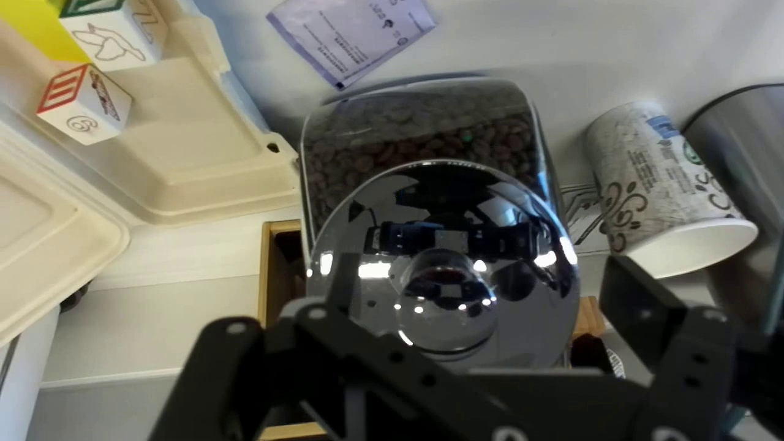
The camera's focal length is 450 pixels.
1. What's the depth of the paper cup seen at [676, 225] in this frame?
About 27.9 centimeters
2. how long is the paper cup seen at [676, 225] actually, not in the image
About 13.1 centimeters
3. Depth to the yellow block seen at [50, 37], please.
About 22.7 centimeters
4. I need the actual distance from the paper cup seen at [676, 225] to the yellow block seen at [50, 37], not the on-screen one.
About 36.5 centimeters
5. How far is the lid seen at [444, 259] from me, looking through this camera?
About 19.6 centimeters
